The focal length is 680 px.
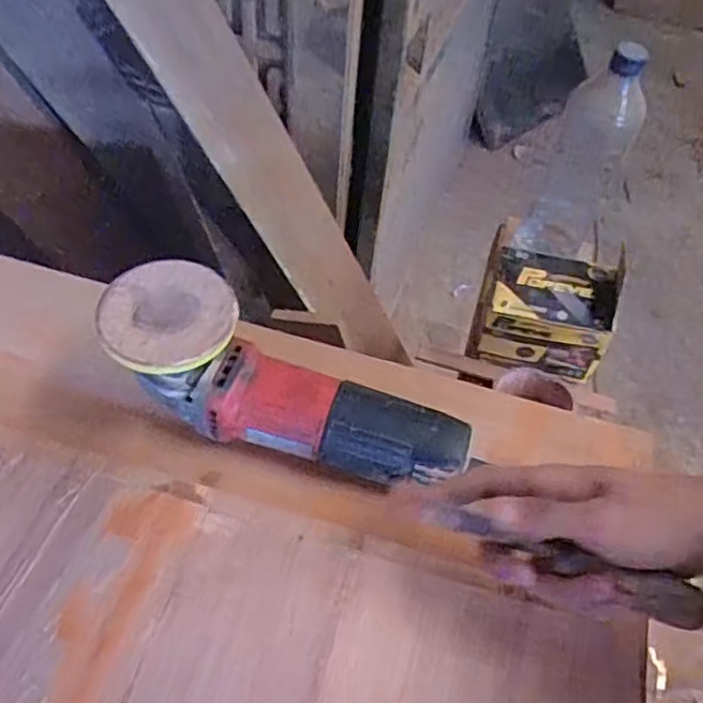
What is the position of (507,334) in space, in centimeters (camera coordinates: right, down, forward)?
(17.7, -1.9, 77.3)

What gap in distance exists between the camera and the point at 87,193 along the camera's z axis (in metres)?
0.990

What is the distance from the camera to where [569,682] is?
40.8 centimetres

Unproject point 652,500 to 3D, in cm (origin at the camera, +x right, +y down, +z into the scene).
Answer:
(15.4, 7.7, 34.9)

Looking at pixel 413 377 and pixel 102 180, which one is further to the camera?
pixel 102 180

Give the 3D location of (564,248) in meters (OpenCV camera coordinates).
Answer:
(0.276, -0.134, 0.883)

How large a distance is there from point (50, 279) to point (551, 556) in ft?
1.590

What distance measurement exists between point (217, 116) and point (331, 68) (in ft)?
0.877

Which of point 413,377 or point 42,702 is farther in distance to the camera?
point 413,377

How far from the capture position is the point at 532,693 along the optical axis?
0.406 metres

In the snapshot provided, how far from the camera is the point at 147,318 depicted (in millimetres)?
449

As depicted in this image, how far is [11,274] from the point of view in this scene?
0.612 meters

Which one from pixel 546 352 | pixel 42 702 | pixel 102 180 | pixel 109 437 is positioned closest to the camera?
pixel 42 702

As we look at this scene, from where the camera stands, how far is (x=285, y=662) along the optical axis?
0.410m

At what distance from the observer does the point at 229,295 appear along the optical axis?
46.4 centimetres

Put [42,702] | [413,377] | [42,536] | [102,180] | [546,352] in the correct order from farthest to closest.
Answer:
[102,180], [546,352], [413,377], [42,536], [42,702]

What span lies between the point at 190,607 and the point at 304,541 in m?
0.082

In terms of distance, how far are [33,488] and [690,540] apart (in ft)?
1.337

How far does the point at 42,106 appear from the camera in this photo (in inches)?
35.09

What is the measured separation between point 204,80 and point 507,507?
0.592 meters

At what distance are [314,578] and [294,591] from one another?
0.015 m

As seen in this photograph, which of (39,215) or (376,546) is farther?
(39,215)

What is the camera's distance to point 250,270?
889 mm
